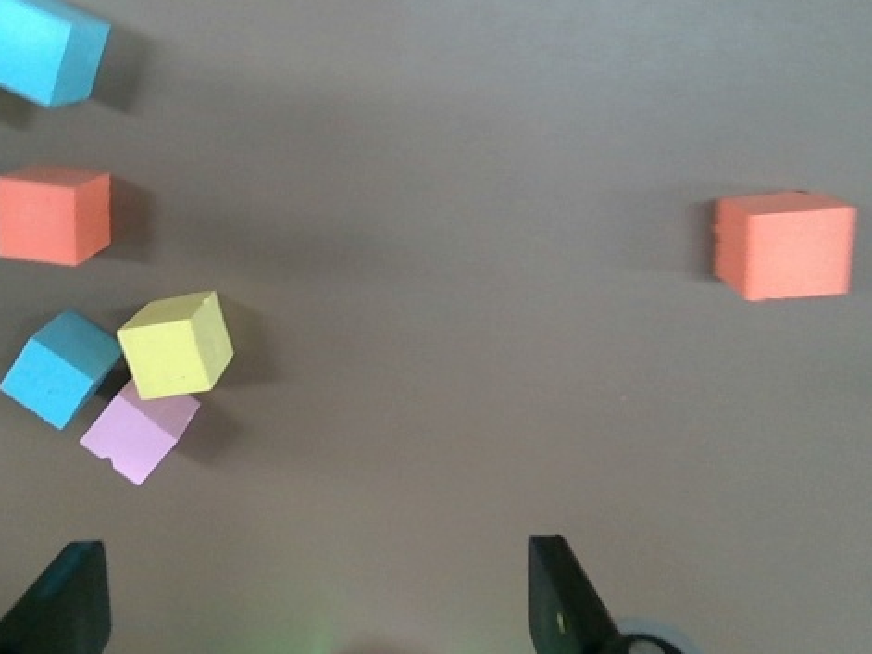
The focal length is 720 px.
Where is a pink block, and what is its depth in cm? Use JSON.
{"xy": [134, 432], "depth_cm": 56.0}
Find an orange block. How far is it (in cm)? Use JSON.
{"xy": [52, 208], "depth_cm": 51.1}
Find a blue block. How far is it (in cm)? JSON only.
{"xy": [39, 47], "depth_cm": 47.6}
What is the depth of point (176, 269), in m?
0.580
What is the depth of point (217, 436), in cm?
62.6
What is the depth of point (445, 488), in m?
0.616
